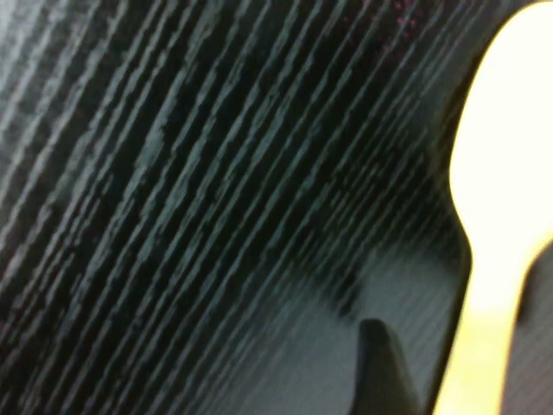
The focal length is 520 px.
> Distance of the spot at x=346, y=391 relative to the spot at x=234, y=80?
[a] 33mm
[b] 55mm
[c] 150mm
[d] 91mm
d
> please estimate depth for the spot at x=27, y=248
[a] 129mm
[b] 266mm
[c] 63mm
a
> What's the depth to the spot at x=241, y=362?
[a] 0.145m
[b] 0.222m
a
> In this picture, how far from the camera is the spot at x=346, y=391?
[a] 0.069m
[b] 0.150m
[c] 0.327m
b
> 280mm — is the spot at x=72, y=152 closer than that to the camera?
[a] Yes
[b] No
a
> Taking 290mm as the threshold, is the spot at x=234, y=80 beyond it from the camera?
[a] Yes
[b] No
b
